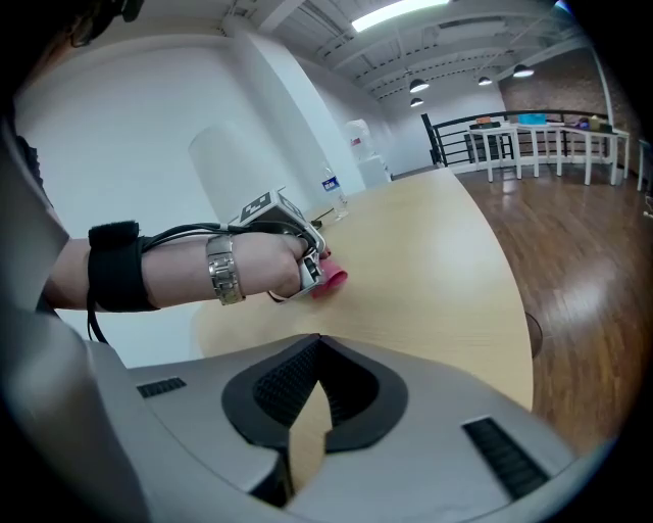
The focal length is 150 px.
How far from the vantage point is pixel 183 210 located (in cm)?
61.1

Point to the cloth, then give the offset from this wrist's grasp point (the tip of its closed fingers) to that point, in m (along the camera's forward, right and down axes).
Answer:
(329, 281), offset (0.198, 0.022, -0.008)

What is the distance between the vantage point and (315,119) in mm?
1041

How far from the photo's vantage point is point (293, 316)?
293 mm

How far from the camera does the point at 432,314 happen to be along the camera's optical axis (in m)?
0.16

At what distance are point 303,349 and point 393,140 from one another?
5881 mm

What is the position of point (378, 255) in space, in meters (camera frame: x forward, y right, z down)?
(0.313, 0.119, -0.006)

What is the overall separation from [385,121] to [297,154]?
15.439ft

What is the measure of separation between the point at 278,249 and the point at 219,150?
1.05 m

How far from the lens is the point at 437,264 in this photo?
0.707ft

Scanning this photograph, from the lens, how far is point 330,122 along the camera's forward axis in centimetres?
120.5

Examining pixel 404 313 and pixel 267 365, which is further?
pixel 404 313

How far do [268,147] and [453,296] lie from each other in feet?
4.49

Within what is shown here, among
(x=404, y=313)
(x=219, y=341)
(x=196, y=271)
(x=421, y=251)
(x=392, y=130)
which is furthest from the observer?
(x=392, y=130)

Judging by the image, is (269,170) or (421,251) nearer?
(421,251)

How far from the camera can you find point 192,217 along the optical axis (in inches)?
25.52

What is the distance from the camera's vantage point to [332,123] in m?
1.23

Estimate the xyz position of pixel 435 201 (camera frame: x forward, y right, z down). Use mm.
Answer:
(363, 322, -162)
